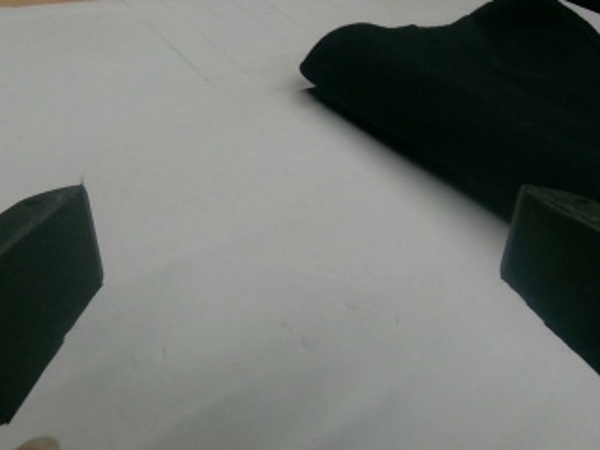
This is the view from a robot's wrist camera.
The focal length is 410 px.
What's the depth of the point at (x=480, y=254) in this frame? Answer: The distance between the camera and the point at (x=480, y=254) comes out to 18.5 cm.
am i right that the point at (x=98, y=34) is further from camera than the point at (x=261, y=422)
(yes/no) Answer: yes
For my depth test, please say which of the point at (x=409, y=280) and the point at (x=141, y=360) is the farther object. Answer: Looking at the point at (x=409, y=280) and the point at (x=141, y=360), the one further back is the point at (x=409, y=280).
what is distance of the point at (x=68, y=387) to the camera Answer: Relative to the camera, the point at (x=68, y=387) sits at a depth of 11.9 cm.
